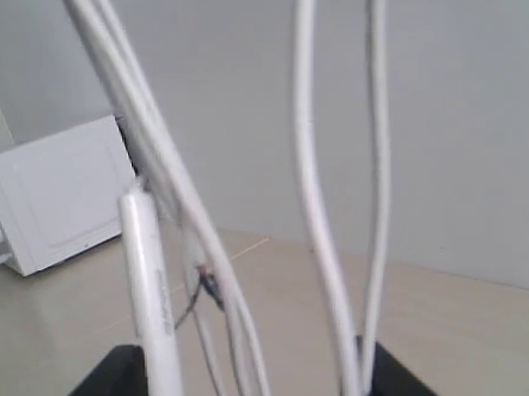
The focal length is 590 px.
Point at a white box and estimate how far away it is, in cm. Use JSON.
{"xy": [40, 201], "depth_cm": 118.9}
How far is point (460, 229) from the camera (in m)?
0.671
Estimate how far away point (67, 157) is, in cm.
121.7
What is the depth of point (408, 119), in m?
0.664
